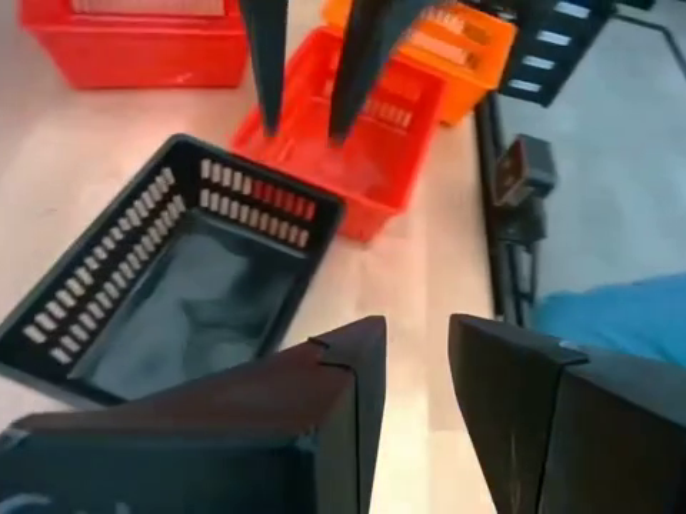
> Of two statements, 'the black basket at pixel column 160, row 306 is left of the centre' and 'the black basket at pixel column 160, row 306 is right of the centre', which is false, the first or the second?
the second
> To fix the centring error on the black basket at pixel column 160, row 306, should the camera be rotated left or right?
left
